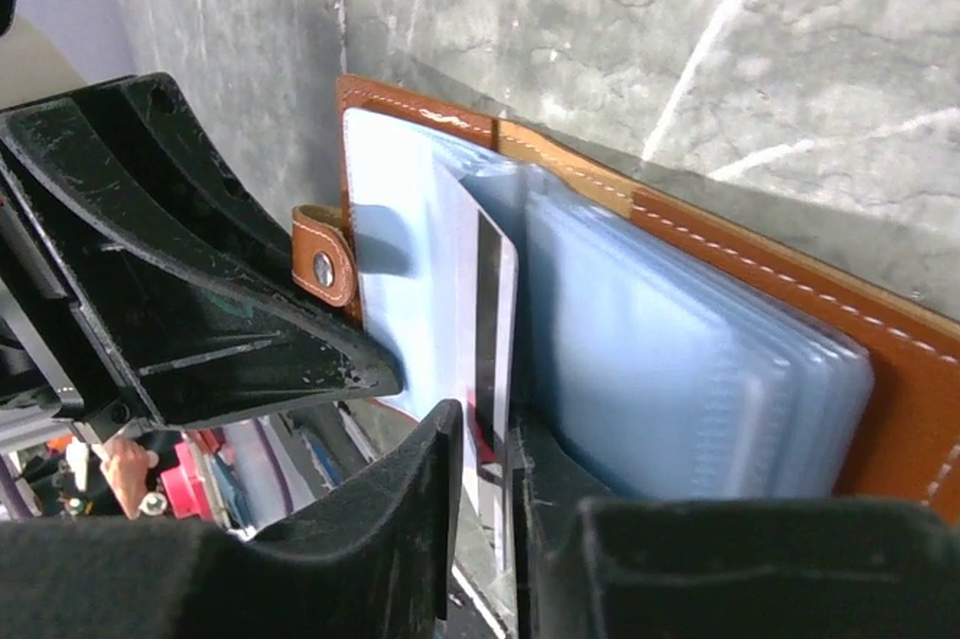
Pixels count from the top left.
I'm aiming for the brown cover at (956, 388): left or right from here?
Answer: Right!
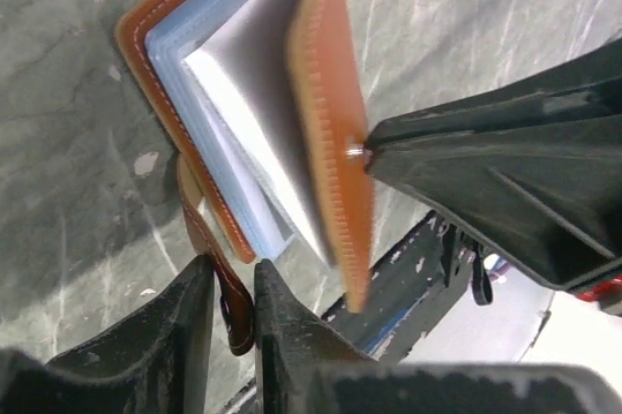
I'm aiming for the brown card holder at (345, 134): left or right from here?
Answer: Right!
